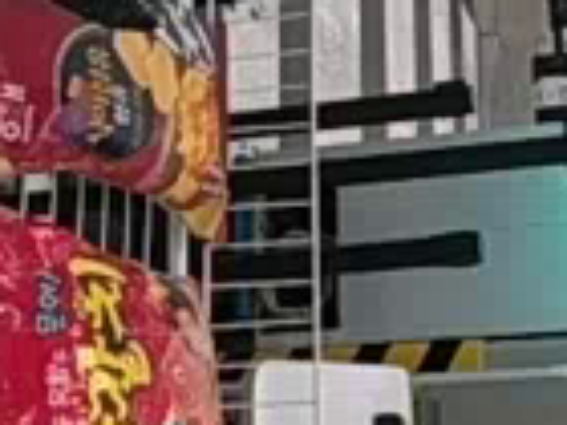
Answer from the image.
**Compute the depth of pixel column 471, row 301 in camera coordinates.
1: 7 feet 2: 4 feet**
1

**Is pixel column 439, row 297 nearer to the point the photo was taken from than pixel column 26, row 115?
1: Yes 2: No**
2

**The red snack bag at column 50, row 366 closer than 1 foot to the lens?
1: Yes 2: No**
2

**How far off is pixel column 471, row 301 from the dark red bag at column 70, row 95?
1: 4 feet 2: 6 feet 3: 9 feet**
2

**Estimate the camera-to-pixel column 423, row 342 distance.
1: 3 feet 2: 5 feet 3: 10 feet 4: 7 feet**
4

